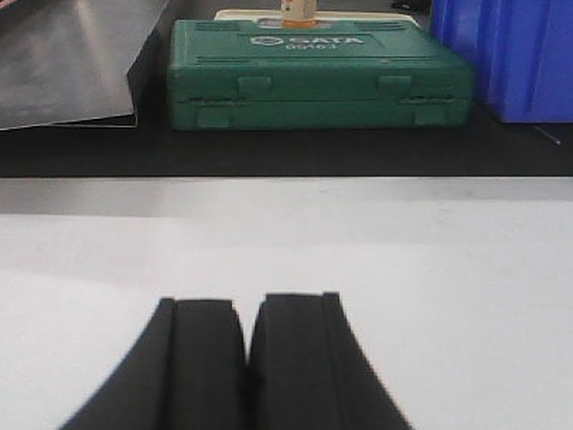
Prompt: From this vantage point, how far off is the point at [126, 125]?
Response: roughly 74.6 cm

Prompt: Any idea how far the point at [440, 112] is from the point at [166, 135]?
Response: roughly 30.7 cm

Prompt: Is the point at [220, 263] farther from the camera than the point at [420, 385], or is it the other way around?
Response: the point at [220, 263]

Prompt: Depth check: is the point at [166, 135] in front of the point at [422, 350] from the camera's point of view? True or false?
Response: false

